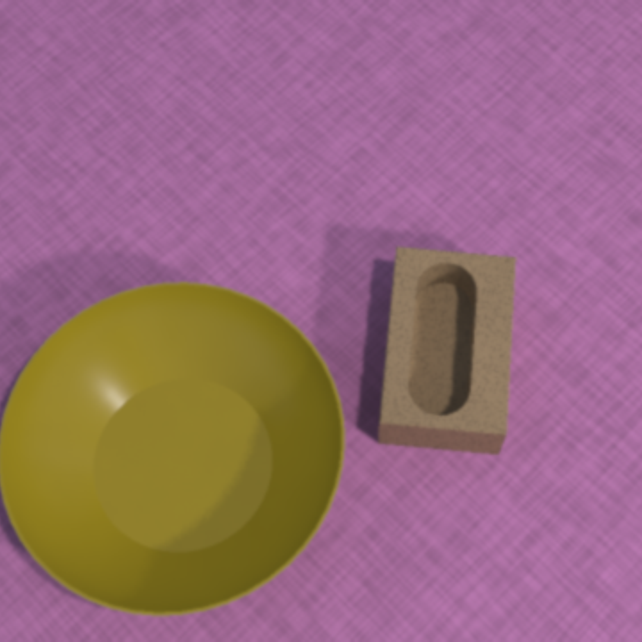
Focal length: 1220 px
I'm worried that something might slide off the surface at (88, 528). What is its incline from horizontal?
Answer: ~42 degrees.
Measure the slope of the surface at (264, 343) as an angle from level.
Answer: ~48 degrees.
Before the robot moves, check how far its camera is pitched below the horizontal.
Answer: ~67 degrees.
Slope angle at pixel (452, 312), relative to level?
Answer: ~0 degrees.
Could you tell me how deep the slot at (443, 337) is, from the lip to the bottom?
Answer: ~0.02 m.
